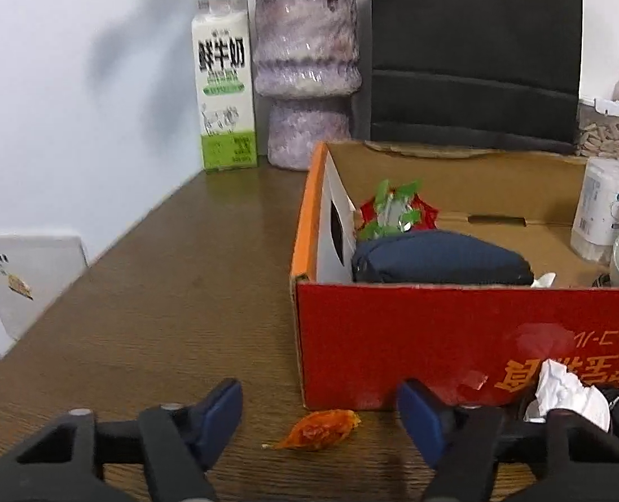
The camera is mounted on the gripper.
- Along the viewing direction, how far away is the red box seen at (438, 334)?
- Approximately 0.155 metres
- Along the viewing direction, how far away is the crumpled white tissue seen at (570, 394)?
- Approximately 0.140 metres
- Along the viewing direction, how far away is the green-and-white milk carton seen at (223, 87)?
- Approximately 0.510 metres
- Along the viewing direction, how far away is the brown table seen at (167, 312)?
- Approximately 0.265 metres
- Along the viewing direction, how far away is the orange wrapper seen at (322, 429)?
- Approximately 0.165 metres
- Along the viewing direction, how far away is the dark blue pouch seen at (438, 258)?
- Approximately 0.176 metres
